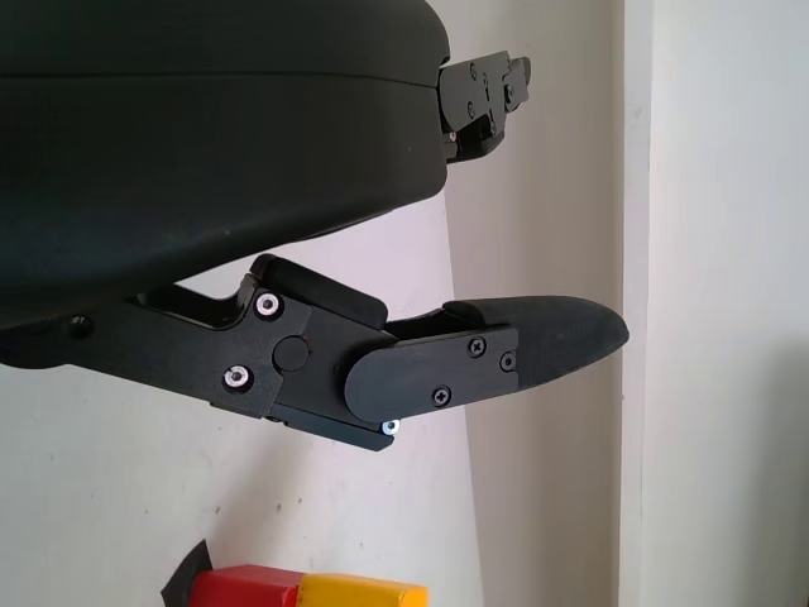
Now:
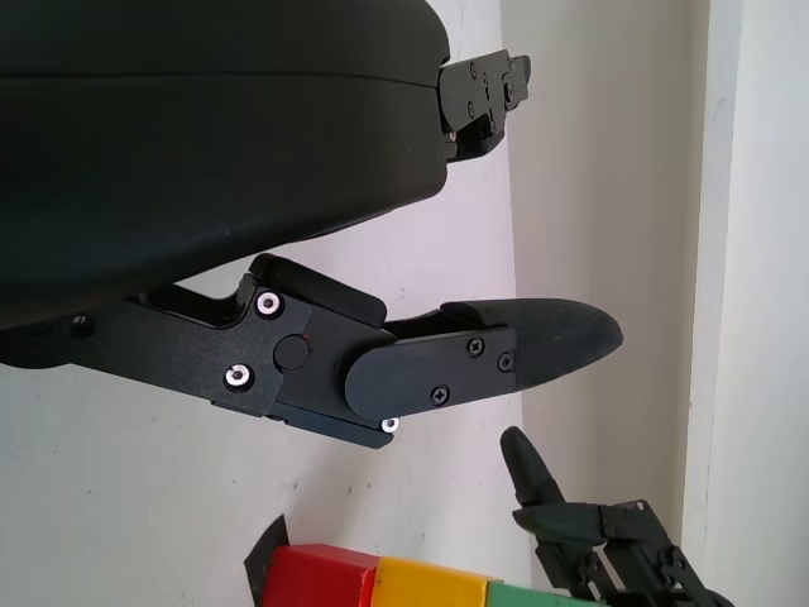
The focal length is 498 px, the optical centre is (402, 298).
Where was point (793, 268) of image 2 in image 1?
[712, 267]
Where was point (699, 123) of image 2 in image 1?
[619, 132]
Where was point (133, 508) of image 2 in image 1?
[25, 555]
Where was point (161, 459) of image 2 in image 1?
[58, 500]
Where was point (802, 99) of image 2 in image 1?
[713, 108]
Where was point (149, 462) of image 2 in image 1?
[44, 504]
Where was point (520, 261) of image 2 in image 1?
[457, 265]
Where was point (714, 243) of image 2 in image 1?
[637, 246]
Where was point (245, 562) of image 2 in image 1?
[163, 592]
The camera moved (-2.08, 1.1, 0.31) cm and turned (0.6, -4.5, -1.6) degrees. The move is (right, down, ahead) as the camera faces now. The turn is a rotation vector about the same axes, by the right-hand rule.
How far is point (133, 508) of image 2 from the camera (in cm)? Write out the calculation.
In image 1: (25, 555)
Lens distortion: small
Without the rotation = (25, 555) rotated by (-0.6, 4.5, 1.6) degrees = (75, 538)
Shift in x = 75 - 133 = -58 px
Pixels from centre = 75 - 402 = -327 px
Depth = (focal length · move right - pixels from centre · move ahead) / shift = (498 · (-2.08) - (-327) · 0.31) / (-58) = (-1035.84 - (-101.37)) / (-58) = -934.47 / (-58) = 16.1 cm
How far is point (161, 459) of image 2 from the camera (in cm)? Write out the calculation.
In image 1: (58, 500)
Lens distortion: small
Without the rotation = (58, 500) rotated by (-0.6, 4.5, 1.6) degrees = (106, 487)
Shift in x = 106 - 161 = -55 px
Pixels from centre = 106 - 402 = -296 px
Depth = (focal length · move right - pixels from centre · move ahead) / shift = (498 · (-2.08) - (-296) · 0.31) / (-55) = (-1035.84 - (-91.76)) / (-55) = -944.08 / (-55) = 17.2 cm
